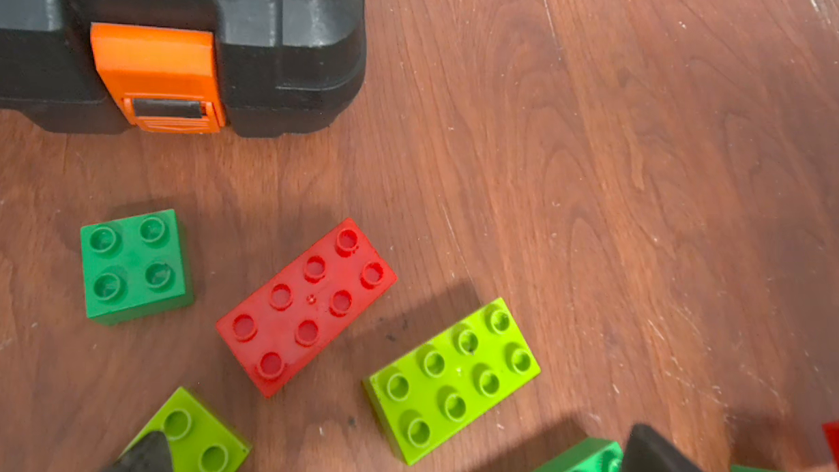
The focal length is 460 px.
[request] Where does the long red brick @ <307, 305> sit laterally compared with the fingertips, in mm? Positive means right.
[reply] -36
[request] In the direction the fingers point, how far is the long red brick @ <307, 305> ahead of the jaws, in mm?
[reply] 75
